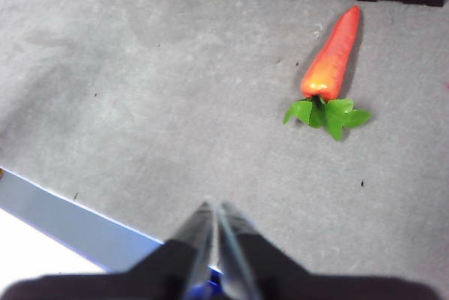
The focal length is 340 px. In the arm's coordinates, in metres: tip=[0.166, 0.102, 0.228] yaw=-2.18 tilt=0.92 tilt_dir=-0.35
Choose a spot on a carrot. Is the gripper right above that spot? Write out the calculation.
Carrot: pixel (319, 109)
Spot straight below the gripper: (286, 281)
Offset right in the image ≈ 0.052 m
Offset up in the image ≈ 0.163 m
Image right, in the arm's axes = (cos(yaw), sin(yaw)) = (cos(-2.18), sin(-2.18)) = (-0.572, -0.820)
Image up, in the arm's axes = (-sin(yaw), cos(yaw)) = (0.820, -0.572)
Move = offset right × image right + offset up × image up = 0.052 × (-0.572, -0.820) + 0.163 × (0.820, -0.572) = (0.104, -0.136) m
Target = tip + move = (0.166, 0.102) + (0.104, -0.136) = (0.270, -0.034) m
Length of the move = √(0.104² + (-0.136)²) = 0.171 m
Lined up (within 0.02 m)? 0.171 ≥ 0.02, so no
